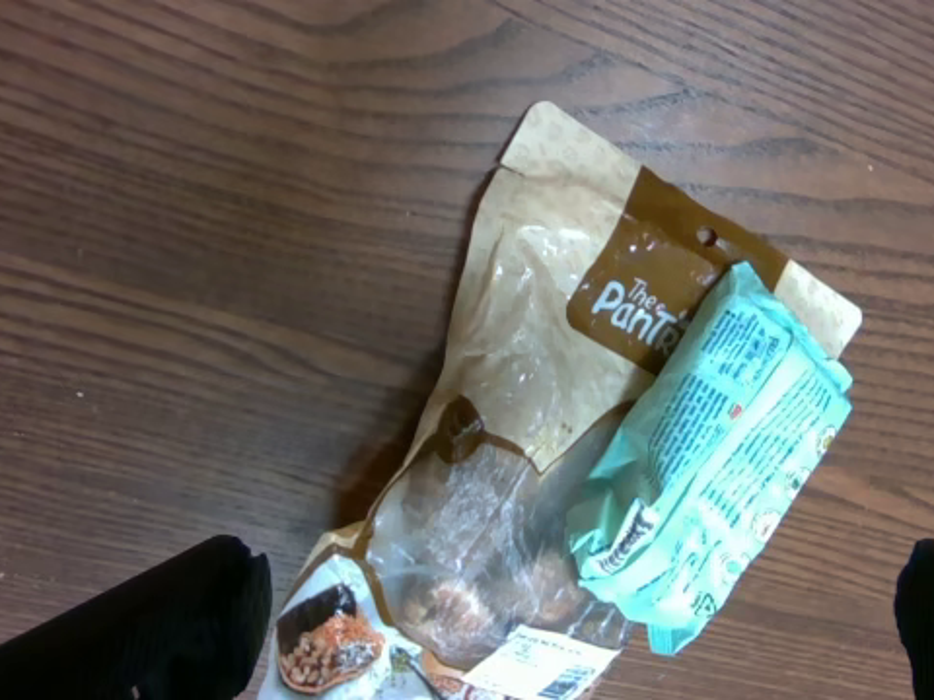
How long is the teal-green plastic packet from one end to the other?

11.7 cm.

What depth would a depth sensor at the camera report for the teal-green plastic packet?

21.4 cm.

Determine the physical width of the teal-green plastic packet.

6.9 cm.

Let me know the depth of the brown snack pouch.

21.4 cm.

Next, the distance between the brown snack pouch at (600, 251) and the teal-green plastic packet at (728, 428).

7.4 cm.

